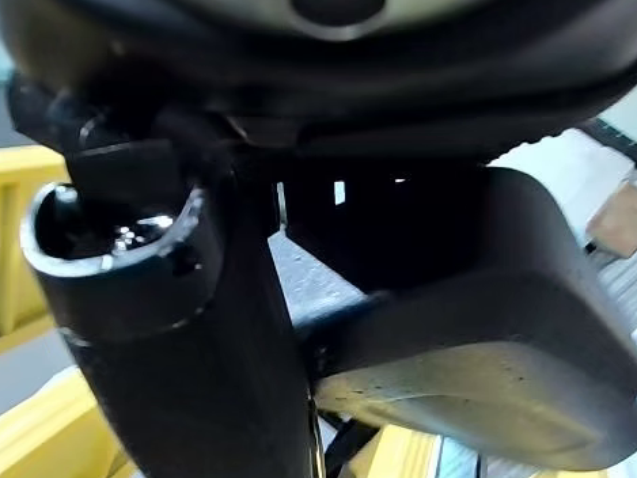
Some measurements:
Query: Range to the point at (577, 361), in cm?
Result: 7.2 cm.
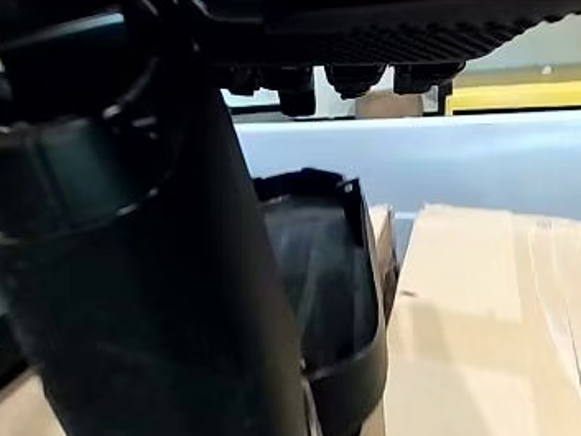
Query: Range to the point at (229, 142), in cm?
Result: 6.6 cm.
